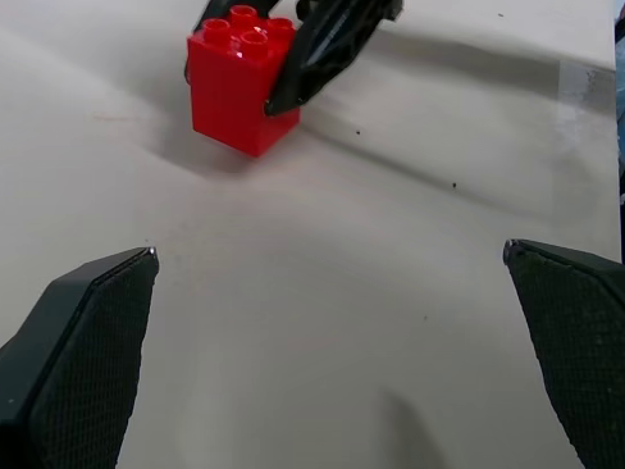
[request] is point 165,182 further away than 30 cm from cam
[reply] No
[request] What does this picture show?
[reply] A red toy building block with round studs is held by a black gripper or robotic hand above a pale surface, with two dark gripper fingers in the foreground.
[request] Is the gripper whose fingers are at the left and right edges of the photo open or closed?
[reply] It is open, with its two fingers wide apart.
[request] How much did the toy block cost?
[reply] The photo doesn't show what the block cost, so I can't tell.
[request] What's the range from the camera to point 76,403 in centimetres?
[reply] 6.4 cm
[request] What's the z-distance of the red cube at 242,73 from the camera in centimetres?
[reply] 16.9 cm
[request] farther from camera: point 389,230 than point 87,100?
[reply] No
